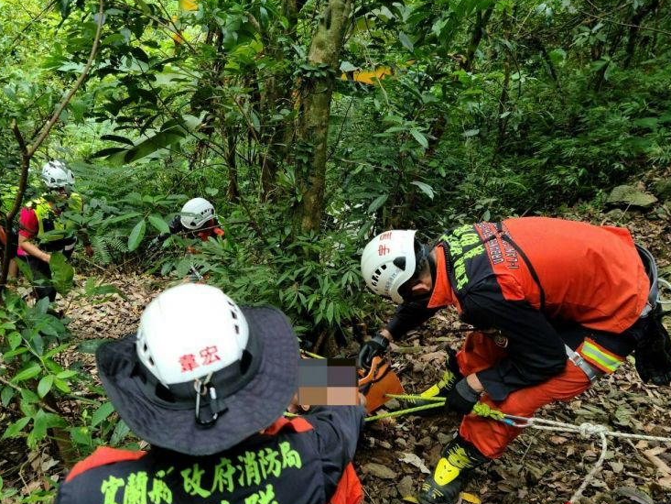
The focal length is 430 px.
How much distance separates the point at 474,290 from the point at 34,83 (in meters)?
3.01

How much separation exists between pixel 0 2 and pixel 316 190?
11.7 metres

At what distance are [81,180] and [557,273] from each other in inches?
118

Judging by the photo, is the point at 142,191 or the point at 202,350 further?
the point at 142,191

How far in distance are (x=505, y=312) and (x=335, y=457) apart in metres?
1.34

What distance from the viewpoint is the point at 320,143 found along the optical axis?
326cm

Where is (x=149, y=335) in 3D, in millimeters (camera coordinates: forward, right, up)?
(1368, -585, -264)

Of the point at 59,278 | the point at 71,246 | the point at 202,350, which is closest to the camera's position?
the point at 202,350

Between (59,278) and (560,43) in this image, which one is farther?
(560,43)

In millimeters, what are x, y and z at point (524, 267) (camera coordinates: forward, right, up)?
(2514, 1106, -88)

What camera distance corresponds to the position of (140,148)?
108 inches

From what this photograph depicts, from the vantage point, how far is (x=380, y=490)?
306 cm

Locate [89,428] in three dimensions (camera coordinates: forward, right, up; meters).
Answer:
(2.30, -1.30, -0.93)

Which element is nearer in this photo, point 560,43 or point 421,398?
point 421,398

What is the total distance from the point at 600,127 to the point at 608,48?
2193 mm

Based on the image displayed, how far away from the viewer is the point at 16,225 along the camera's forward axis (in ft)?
14.0

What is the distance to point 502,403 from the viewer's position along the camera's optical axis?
2784mm

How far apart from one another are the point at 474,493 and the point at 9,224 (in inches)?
132

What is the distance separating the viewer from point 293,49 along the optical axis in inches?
130

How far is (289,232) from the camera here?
3382 millimetres

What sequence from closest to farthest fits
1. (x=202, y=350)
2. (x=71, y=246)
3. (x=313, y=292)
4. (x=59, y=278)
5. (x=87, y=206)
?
1. (x=202, y=350)
2. (x=59, y=278)
3. (x=87, y=206)
4. (x=313, y=292)
5. (x=71, y=246)

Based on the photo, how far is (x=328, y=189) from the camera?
3909 millimetres

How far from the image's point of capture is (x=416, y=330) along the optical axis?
4.78 m
